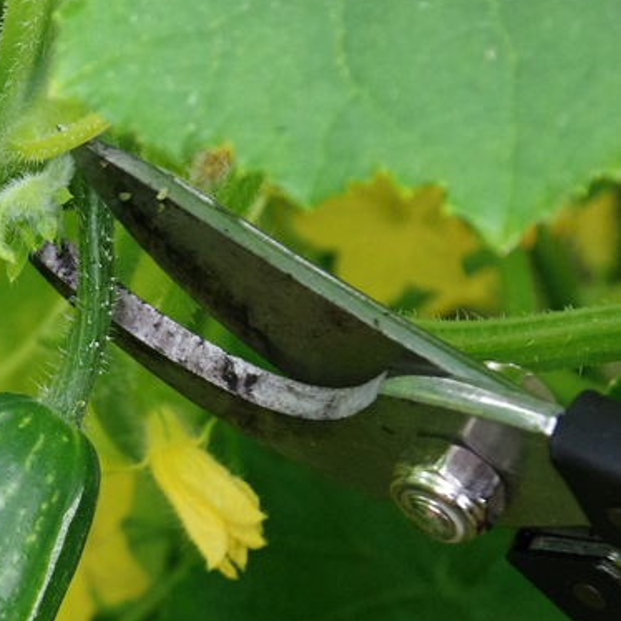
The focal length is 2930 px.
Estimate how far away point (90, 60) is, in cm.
35.7
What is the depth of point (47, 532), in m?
0.414
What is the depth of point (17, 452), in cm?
41.5
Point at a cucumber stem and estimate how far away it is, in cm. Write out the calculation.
Position in the image: (85, 309)
Opposite edges: (73, 424), (93, 190)
Size in pixels = sqrt((93 - 73)**2 + (424 - 190)**2) = 235 px
Actual size ~ 3.3 cm
Depth = focal length * actual size / size in pixels = 2930 * 3.3 / 235 = 41.1 cm
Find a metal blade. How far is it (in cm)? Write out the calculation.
Position in the image: (342, 412)
Opposite edges: (34, 266), (572, 495)
Size in pixels = sqrt((572 - 34)**2 + (495 - 266)**2) = 585 px
Actual size ~ 8.1 cm
Depth = focal length * actual size / size in pixels = 2930 * 8.1 / 585 = 40.6 cm
